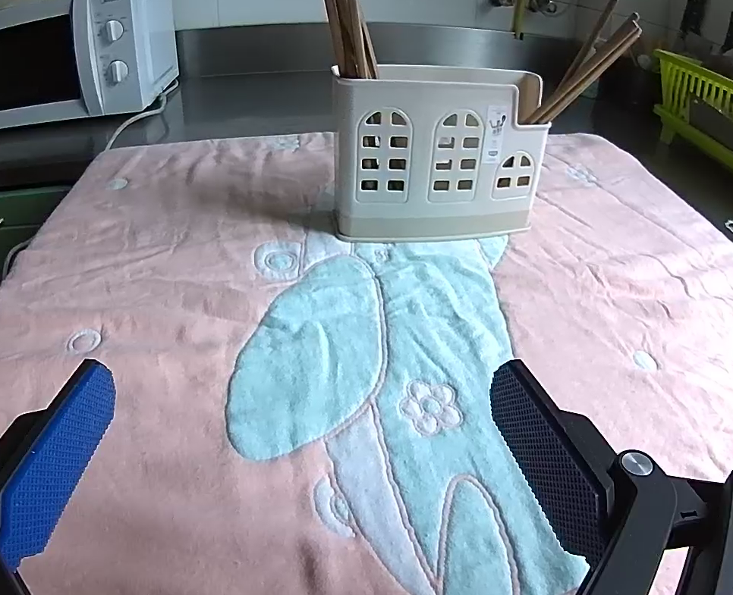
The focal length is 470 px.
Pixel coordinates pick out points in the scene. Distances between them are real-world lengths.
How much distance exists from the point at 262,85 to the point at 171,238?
0.667m

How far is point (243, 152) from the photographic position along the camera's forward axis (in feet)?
1.857

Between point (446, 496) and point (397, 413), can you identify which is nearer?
point (446, 496)

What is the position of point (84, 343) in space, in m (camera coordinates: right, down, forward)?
(-0.195, 0.039, 0.286)

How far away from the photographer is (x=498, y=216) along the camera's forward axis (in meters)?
0.423

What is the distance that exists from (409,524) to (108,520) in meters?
0.152

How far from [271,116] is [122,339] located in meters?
0.553

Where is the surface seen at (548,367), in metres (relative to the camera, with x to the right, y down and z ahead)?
(0.126, 0.051, 0.305)

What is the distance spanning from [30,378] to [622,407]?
39.6cm

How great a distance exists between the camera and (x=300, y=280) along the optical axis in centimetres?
36.6

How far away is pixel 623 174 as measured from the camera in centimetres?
57.6

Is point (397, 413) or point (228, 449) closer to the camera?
point (228, 449)

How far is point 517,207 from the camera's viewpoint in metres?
0.424

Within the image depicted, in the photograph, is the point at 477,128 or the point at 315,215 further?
the point at 315,215

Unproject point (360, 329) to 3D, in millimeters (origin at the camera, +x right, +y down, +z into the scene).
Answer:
(-4, 22, 329)

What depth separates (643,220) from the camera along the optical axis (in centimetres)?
47.1

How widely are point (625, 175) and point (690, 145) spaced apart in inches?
15.46

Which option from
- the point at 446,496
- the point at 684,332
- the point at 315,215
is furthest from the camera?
the point at 315,215

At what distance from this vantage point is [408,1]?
0.997 meters

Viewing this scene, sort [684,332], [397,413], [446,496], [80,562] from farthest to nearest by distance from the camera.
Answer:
[684,332] > [397,413] > [446,496] > [80,562]

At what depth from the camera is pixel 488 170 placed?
39.0 centimetres

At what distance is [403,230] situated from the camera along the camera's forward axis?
1.353 ft

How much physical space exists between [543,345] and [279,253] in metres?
0.227
